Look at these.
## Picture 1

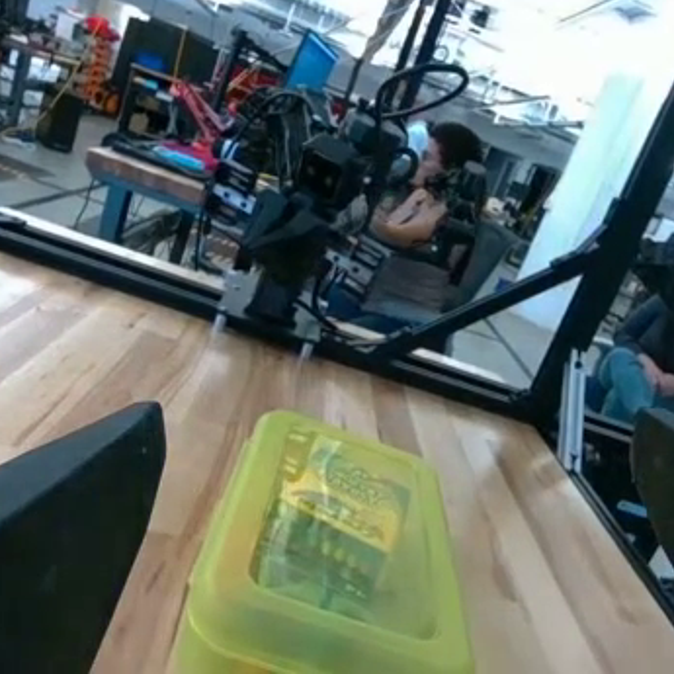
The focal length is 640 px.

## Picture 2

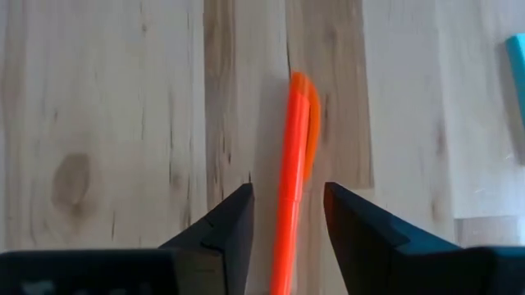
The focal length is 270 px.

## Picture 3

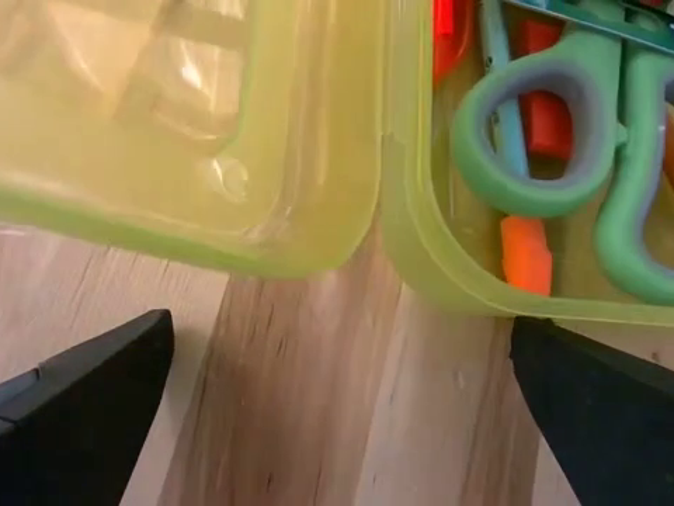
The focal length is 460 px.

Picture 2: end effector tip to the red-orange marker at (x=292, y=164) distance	0.024m.
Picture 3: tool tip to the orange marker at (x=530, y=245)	0.051m.
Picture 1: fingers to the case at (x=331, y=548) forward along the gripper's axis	0.171m.
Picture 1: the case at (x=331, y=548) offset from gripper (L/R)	Left: 0.023m.
